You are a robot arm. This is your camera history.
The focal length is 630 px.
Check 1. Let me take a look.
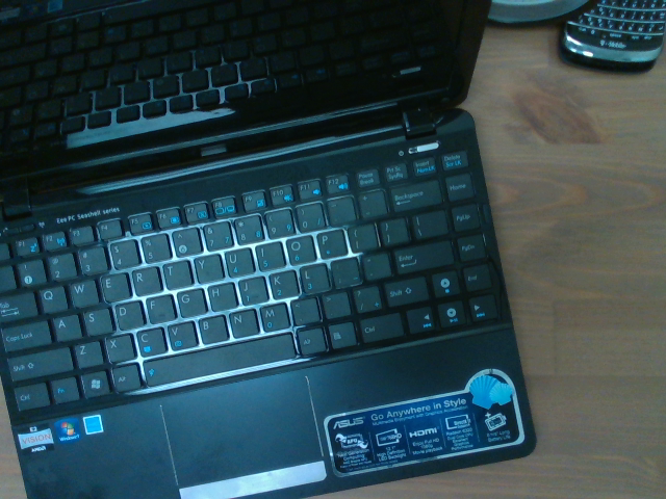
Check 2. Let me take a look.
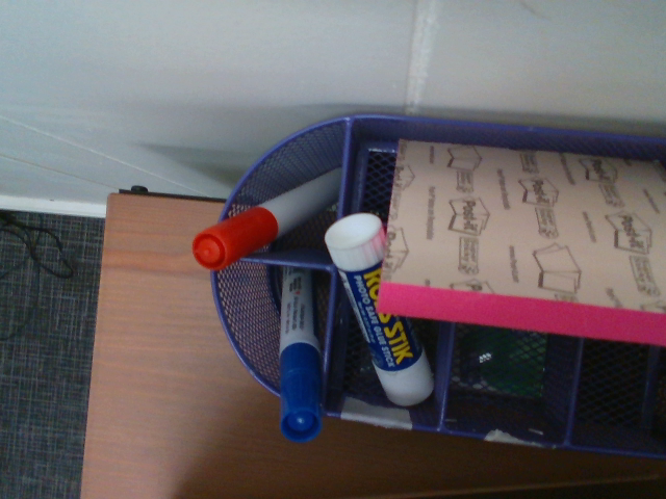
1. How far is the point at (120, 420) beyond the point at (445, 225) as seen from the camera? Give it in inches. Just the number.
4.9
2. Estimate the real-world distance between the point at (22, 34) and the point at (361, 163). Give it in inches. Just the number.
4.7
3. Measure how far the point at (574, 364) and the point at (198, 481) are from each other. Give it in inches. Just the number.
7.6
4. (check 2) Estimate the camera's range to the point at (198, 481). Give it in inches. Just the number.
12.1
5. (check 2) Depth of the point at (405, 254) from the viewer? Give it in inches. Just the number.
6.8
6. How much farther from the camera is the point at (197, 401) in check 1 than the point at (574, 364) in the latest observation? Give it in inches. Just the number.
6.6
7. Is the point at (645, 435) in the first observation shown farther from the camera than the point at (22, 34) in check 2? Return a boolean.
true
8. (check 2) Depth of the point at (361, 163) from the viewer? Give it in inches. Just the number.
9.5
